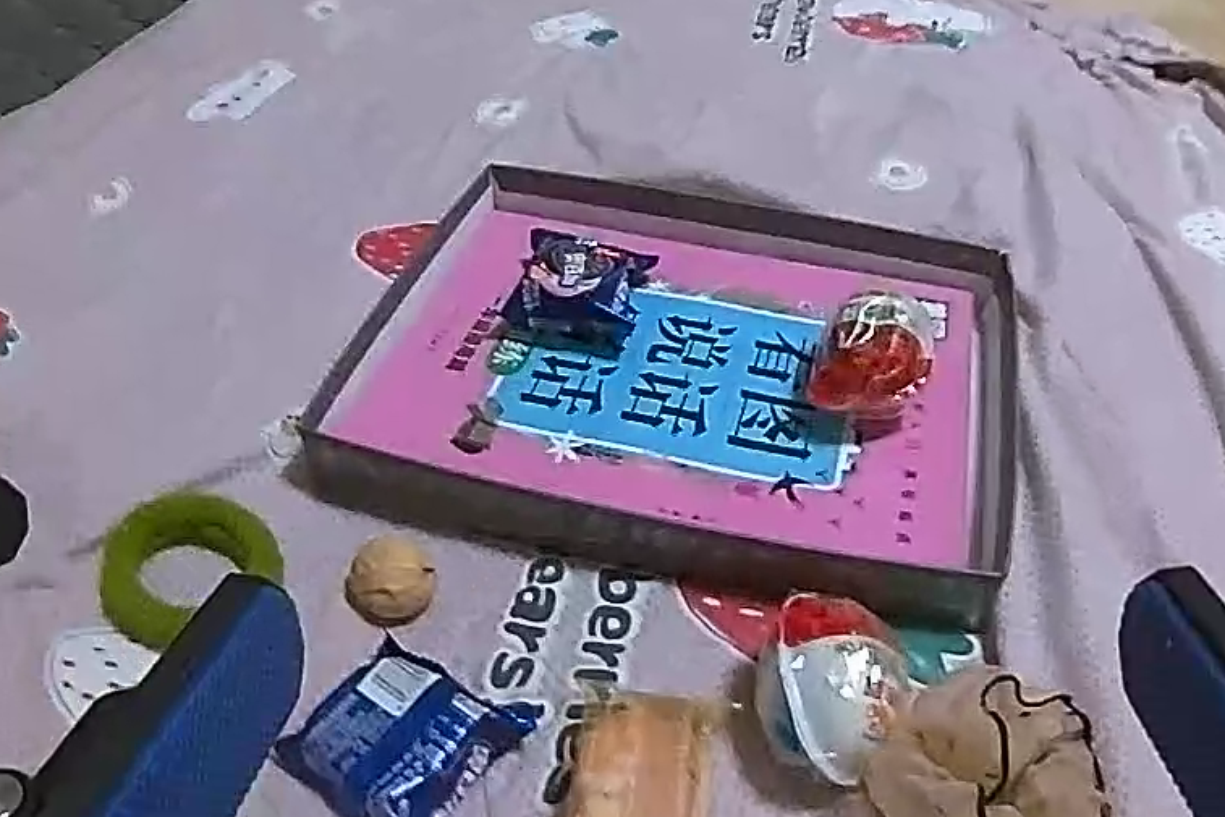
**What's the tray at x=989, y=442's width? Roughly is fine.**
32 cm wide.

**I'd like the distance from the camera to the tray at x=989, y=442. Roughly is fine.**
45 cm.

